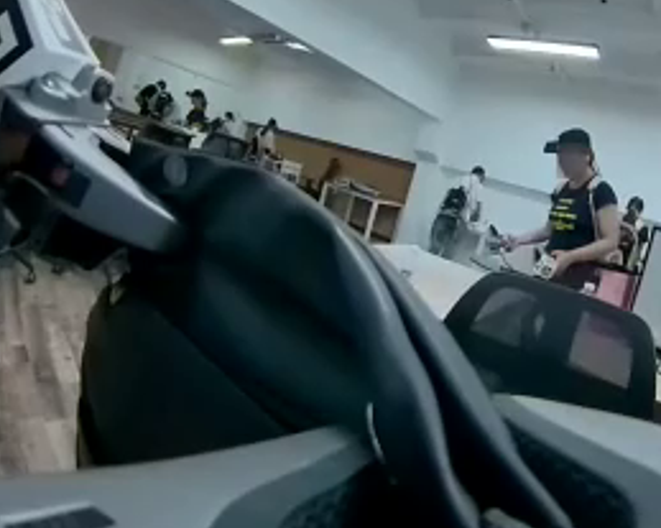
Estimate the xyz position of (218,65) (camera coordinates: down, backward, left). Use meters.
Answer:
(-3.990, -7.594, 2.532)

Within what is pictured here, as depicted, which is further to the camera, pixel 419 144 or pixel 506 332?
pixel 419 144

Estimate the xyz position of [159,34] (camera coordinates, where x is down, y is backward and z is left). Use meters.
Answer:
(-4.360, -7.052, 3.711)

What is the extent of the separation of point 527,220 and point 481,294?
4.71 metres

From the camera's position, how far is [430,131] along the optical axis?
5.59 m

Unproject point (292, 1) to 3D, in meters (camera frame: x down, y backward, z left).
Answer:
(-2.514, -3.337, 0.518)

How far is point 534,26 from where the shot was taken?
339.2 cm

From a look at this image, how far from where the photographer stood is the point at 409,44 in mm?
4505

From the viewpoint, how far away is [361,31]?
397.7cm

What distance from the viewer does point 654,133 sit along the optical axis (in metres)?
3.31

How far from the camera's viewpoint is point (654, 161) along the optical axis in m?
3.35

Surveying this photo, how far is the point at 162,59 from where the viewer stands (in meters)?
7.33

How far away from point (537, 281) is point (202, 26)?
28.487ft

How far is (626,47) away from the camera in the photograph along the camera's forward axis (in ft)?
9.61

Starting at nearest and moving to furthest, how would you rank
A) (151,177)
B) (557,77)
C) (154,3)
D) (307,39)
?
(151,177), (307,39), (557,77), (154,3)

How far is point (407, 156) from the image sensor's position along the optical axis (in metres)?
5.78

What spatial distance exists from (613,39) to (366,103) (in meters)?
4.14

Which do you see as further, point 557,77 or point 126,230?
point 557,77

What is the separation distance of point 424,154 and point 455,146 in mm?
532

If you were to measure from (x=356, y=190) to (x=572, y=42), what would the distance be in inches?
168.45

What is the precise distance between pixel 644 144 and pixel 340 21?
395.2 cm

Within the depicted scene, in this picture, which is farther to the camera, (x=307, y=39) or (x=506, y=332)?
(x=307, y=39)

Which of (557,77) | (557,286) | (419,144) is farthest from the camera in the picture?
(419,144)
